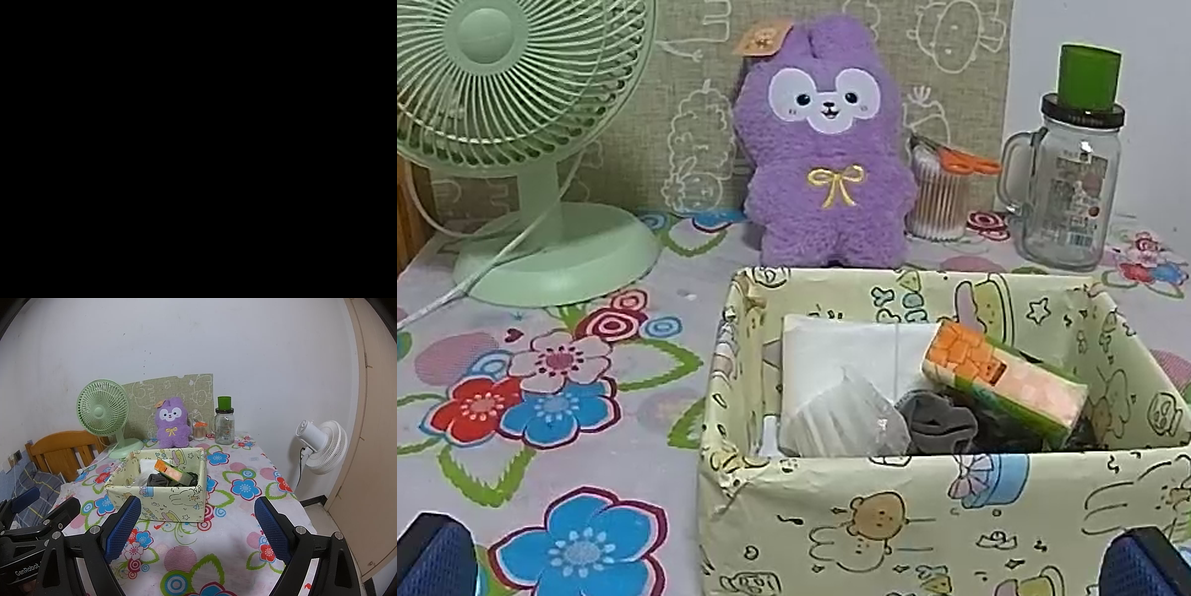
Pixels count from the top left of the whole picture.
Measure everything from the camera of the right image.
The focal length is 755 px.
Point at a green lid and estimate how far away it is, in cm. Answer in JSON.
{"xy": [1090, 78], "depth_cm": 55.9}
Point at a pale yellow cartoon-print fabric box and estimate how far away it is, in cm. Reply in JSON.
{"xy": [935, 553], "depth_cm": 26.8}
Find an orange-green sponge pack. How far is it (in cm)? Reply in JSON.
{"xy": [1008, 381], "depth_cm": 31.3}
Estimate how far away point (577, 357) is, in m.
0.49
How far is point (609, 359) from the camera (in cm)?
49.1
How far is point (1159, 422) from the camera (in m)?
0.29
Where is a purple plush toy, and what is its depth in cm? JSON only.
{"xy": [831, 160], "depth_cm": 58.7}
